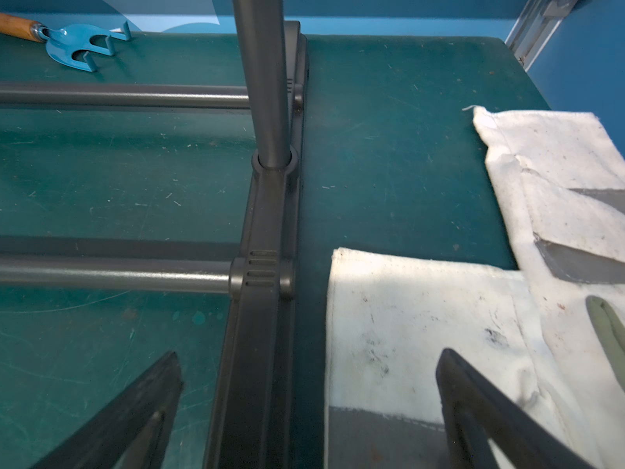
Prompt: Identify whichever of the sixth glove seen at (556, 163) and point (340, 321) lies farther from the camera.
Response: the sixth glove seen at (556, 163)

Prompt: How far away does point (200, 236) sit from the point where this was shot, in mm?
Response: 195 millimetres

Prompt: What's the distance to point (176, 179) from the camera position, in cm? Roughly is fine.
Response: 22 centimetres

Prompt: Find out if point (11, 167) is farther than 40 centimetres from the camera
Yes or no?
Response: no

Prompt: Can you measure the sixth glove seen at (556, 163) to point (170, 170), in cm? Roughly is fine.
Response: 34 centimetres

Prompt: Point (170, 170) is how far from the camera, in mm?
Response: 224 millimetres

